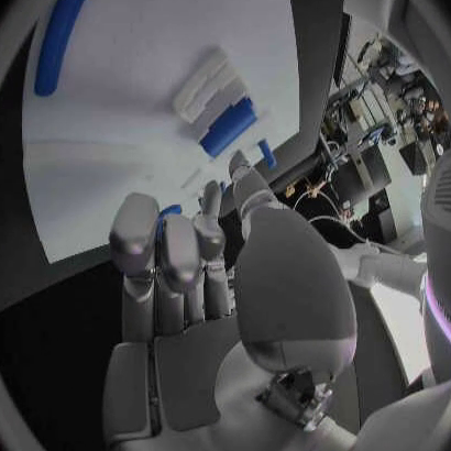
(1) What is the longest measurement of the blue block?
Solution: ~6.1 cm
(2) Before I do anything, I need to know how wide the blue block is.
Solution: ~2.5 cm
(3) What is the distance between the camera and the blue block?
Solution: ~13.1 cm
